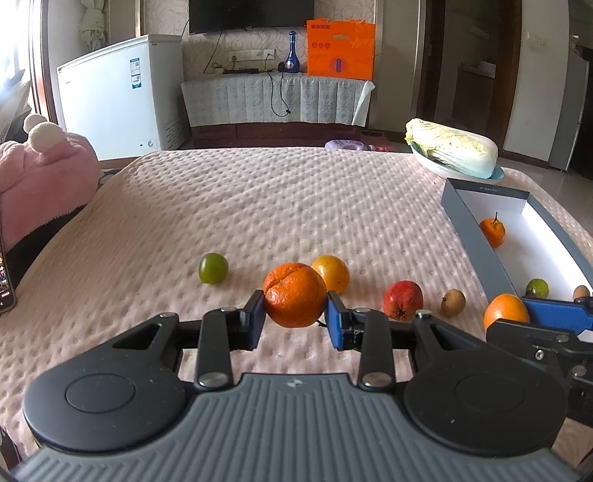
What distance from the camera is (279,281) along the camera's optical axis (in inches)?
5.94

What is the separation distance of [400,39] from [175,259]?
2215 millimetres

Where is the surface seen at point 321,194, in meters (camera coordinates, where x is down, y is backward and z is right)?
(-0.055, -0.389, 0.036)

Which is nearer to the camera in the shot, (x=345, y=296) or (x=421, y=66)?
(x=345, y=296)

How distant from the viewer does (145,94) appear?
135.3 cm

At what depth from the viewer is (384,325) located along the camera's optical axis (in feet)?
0.310

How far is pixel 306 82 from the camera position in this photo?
60.27 inches

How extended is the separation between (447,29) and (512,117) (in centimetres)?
147.2

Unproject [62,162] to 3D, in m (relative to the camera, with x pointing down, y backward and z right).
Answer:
(-0.102, -0.284, -0.338)

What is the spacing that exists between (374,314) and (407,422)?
65mm

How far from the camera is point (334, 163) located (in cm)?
47.9

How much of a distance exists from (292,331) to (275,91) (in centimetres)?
167.0

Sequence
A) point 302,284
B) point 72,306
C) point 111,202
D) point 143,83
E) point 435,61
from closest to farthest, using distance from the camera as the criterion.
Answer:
point 302,284 → point 72,306 → point 111,202 → point 143,83 → point 435,61

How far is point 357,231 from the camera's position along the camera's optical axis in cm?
32.0

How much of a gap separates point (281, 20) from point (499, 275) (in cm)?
207.8

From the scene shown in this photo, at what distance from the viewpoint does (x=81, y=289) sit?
0.225 metres

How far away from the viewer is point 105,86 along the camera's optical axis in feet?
4.181

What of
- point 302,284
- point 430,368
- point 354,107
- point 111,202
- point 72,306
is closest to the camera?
point 430,368

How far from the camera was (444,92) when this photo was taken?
2830 mm

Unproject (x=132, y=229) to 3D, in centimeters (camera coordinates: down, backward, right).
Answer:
(-0.4, -31.1, -20.8)

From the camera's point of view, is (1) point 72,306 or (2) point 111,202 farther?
(2) point 111,202

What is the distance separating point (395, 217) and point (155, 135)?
167.5 centimetres
